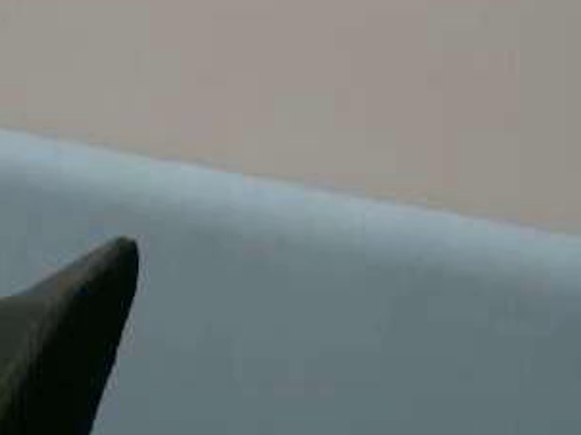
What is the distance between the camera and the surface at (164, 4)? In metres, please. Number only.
0.795

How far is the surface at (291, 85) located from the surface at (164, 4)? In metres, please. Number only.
0.180

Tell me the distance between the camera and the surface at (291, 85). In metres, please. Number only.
0.755

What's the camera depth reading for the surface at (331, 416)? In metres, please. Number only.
0.673

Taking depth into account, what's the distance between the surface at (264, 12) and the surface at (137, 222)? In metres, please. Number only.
0.238

